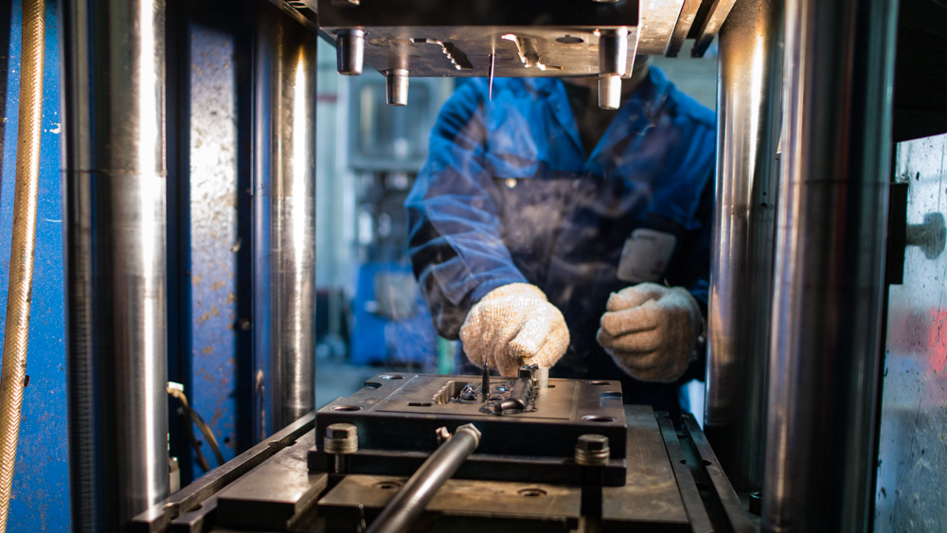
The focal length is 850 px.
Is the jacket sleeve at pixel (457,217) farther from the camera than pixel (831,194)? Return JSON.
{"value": true}
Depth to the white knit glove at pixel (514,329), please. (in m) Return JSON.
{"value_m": 0.944}
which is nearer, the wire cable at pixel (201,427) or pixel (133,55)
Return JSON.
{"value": "pixel (133,55)"}
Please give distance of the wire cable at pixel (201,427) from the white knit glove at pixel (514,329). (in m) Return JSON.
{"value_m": 0.353}
